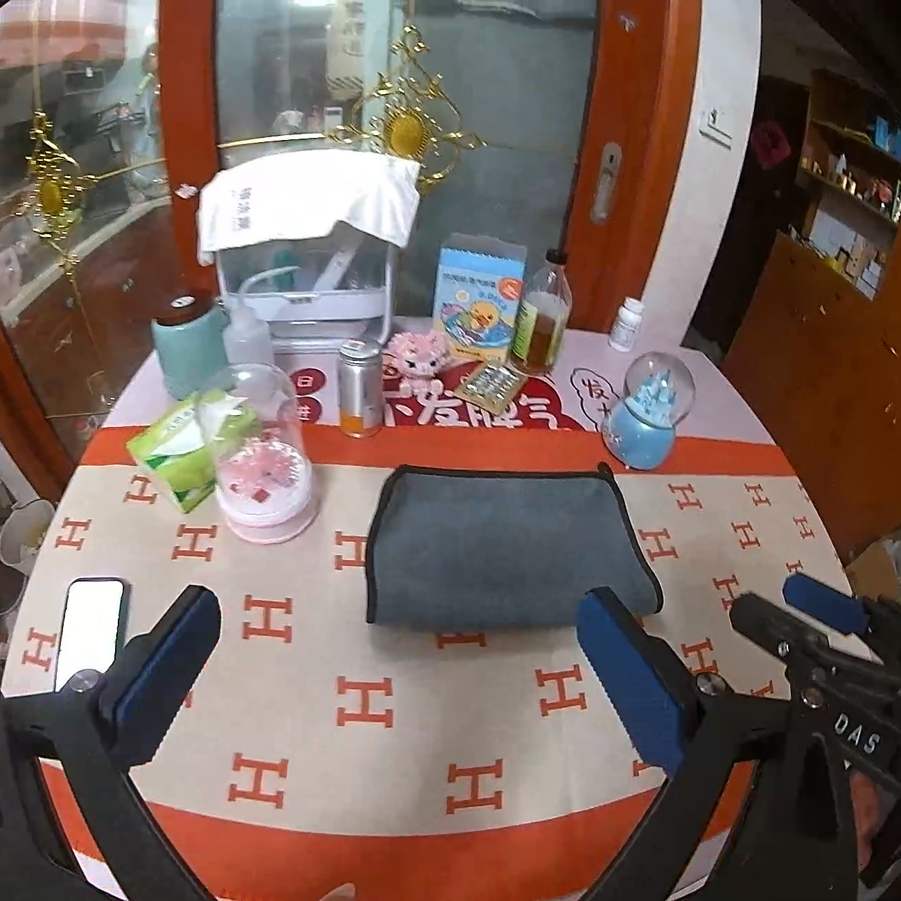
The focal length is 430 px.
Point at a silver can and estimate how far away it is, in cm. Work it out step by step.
Position in the image: (360, 357)
Edges: (338, 388), (383, 387)
Span in the image = sqrt((383 - 338)**2 + (388 - 387)**2) = 45 px
True span ~ 5.1 cm
Distance from the camera = focal length * true span / span in the image = 430 * 5.1 / 45 = 48.7 cm
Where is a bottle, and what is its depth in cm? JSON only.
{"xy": [544, 308], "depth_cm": 54.9}
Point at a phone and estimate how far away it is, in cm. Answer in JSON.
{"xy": [93, 624], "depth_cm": 32.5}
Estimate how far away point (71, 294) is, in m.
0.691
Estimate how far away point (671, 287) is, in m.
0.681
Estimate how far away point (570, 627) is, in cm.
36.5
